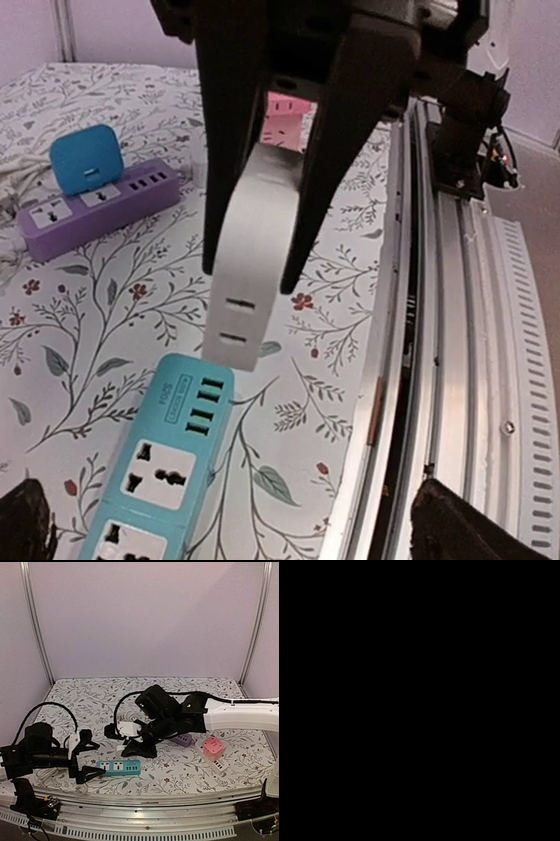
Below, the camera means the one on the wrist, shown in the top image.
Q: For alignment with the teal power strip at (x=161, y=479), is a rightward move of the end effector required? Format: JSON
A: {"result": false}
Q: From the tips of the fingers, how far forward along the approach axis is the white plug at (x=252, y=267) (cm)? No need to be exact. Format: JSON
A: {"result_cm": 3}
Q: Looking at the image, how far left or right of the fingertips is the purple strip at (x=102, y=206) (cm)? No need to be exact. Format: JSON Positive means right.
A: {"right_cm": -12}
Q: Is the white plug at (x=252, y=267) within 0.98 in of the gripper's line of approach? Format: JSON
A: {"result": false}
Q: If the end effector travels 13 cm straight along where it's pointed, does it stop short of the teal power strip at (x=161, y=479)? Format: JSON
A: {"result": false}
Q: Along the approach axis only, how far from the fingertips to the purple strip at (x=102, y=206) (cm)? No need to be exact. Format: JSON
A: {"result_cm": 30}
